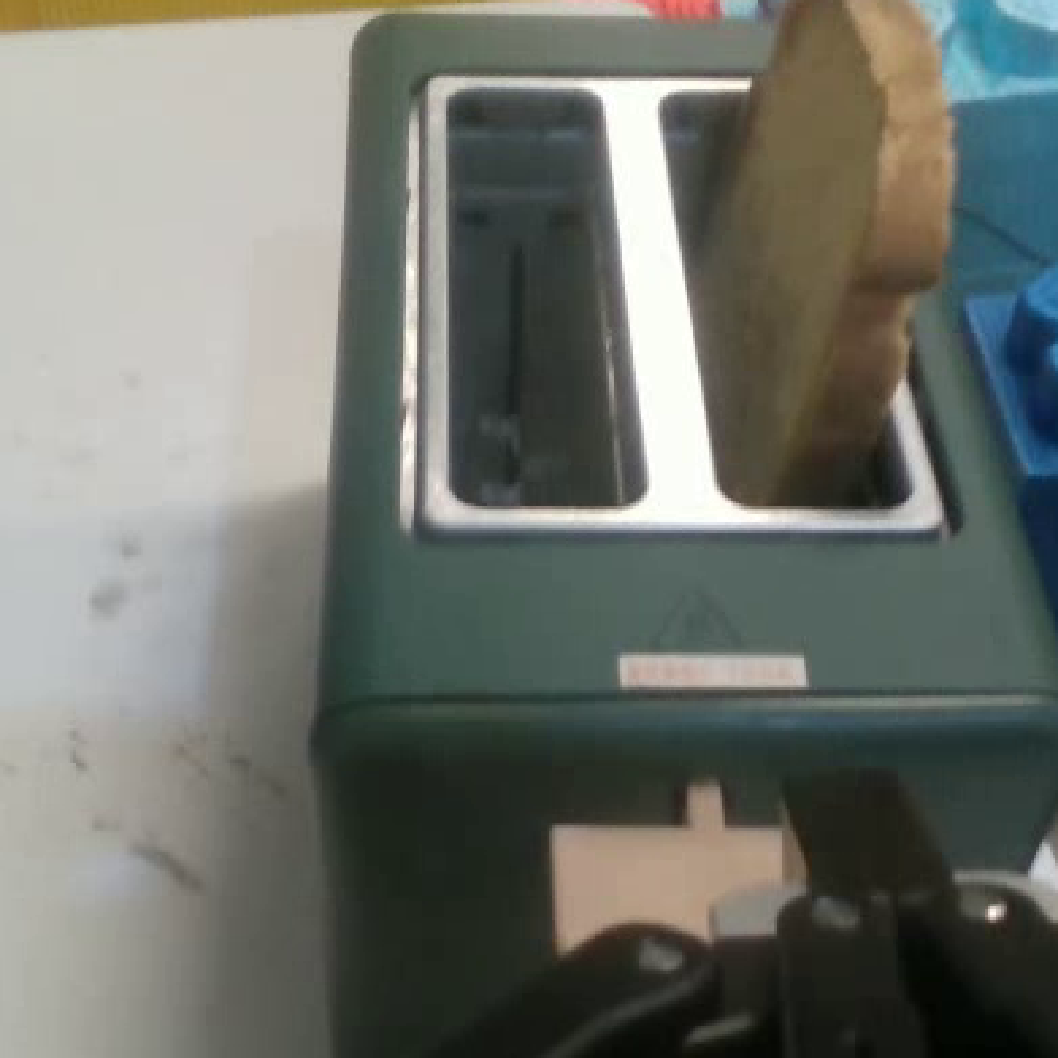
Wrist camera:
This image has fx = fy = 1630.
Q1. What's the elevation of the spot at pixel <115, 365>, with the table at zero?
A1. Relative to the table, the height of the spot at pixel <115, 365> is 0 mm.

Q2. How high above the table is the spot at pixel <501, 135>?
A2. The spot at pixel <501, 135> is 145 mm above the table.

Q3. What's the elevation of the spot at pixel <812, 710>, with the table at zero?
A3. Measured up from the table, the spot at pixel <812, 710> is at 154 mm.

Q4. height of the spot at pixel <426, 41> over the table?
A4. The spot at pixel <426, 41> is 156 mm above the table.

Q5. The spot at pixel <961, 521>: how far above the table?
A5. Measured up from the table, the spot at pixel <961, 521> is at 154 mm.

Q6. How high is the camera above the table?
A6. The camera is 357 mm above the table.

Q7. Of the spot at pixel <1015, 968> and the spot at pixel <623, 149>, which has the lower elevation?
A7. Of the spot at pixel <1015, 968> and the spot at pixel <623, 149>, the spot at pixel <623, 149> is lower.

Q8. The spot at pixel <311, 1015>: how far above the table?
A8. The spot at pixel <311, 1015> is 0 mm above the table.

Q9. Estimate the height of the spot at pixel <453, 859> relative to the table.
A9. The spot at pixel <453, 859> is 122 mm above the table.

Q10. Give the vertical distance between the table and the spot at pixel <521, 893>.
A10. Measured up from the table, the spot at pixel <521, 893> is at 111 mm.

